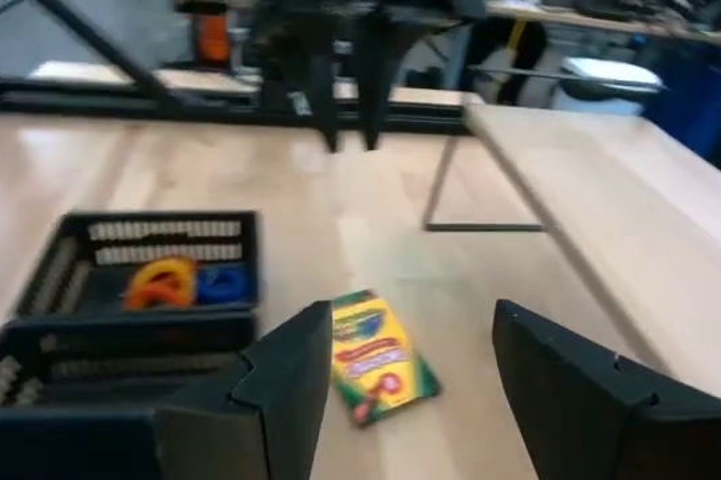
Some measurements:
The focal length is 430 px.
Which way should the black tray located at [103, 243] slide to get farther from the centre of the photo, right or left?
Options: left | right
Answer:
left
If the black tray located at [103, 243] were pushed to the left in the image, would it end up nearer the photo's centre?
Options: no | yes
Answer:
no
